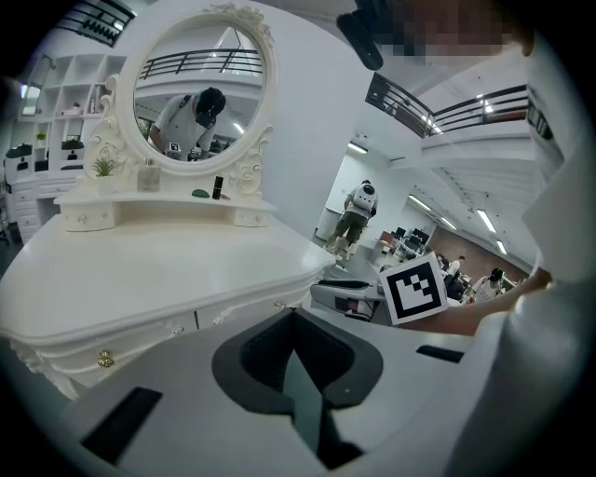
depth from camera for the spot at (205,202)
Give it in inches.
14.9 in.

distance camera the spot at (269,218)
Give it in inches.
Close to 23.3 in.

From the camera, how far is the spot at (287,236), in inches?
It's 23.1 in away.

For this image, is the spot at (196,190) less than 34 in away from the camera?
yes

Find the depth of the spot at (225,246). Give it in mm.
It's roughly 368 mm from the lens.

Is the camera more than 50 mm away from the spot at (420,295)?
yes

